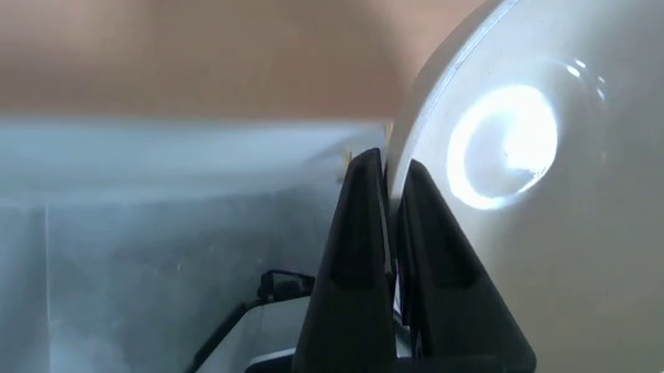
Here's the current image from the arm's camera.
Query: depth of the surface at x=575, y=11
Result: about 147 mm
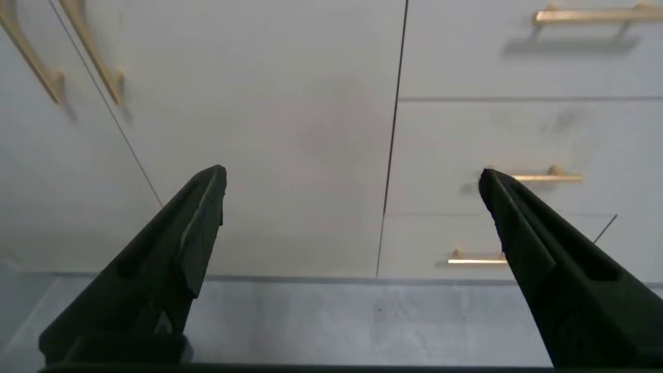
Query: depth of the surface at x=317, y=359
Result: about 615 mm
